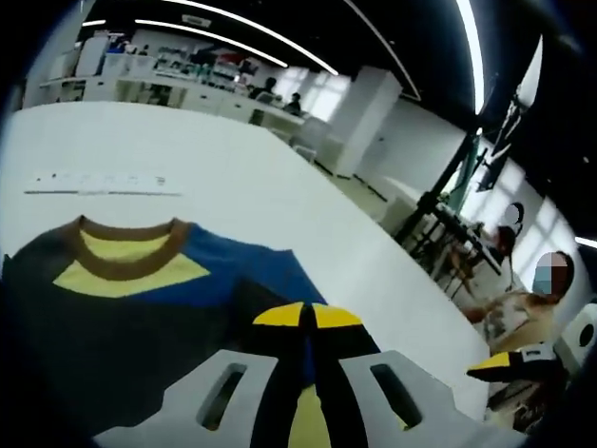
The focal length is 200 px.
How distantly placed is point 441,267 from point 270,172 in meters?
1.767

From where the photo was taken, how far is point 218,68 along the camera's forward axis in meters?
3.993

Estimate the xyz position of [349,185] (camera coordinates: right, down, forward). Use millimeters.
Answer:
(1093, -838, 4204)

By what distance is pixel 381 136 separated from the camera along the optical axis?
14.412ft

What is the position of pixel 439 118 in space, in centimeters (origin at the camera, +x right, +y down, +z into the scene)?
(323.8, -242.0, 333.5)

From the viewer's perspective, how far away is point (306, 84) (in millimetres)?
5056

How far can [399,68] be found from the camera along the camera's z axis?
8.567ft

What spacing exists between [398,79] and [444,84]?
3.942 ft

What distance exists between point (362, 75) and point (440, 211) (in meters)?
4.510

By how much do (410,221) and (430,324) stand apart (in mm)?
451

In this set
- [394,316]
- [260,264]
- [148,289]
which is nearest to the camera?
[148,289]

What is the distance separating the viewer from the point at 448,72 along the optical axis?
6.130ft

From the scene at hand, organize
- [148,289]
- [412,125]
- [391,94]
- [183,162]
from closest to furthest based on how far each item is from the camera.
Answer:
[148,289], [183,162], [391,94], [412,125]

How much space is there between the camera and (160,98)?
2.952 meters

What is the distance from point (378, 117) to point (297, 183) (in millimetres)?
4345

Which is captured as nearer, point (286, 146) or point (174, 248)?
point (174, 248)

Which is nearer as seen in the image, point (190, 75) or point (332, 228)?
point (332, 228)

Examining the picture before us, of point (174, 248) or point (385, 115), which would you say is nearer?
point (174, 248)

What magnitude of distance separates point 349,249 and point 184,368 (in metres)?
0.295

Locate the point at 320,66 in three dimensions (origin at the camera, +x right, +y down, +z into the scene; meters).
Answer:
(0.610, -4.602, 4.559)

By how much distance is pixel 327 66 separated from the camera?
421.8 cm

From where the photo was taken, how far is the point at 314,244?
0.297m

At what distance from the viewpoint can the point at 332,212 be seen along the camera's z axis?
0.427 metres
